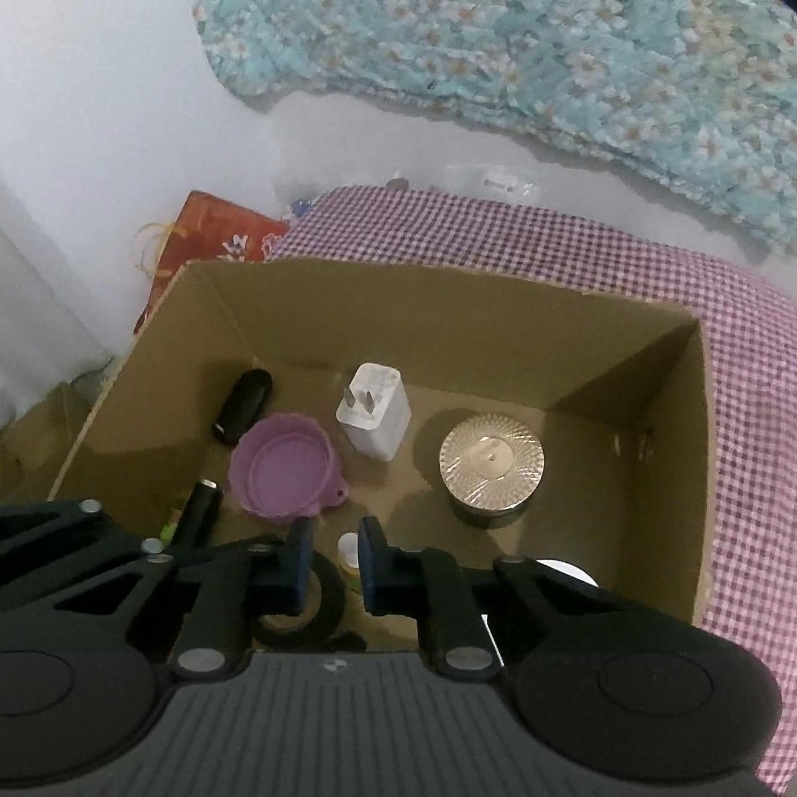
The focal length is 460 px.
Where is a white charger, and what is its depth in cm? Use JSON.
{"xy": [375, 418], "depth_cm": 26.2}
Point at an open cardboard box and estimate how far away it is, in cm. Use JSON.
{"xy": [461, 294], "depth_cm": 22.6}
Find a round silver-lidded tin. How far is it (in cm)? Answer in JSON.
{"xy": [491, 461], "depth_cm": 23.5}
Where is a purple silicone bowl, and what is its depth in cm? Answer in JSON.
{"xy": [282, 469], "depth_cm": 30.3}
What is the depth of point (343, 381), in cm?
33.5
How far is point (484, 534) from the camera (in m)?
0.26
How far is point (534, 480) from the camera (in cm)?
22.5
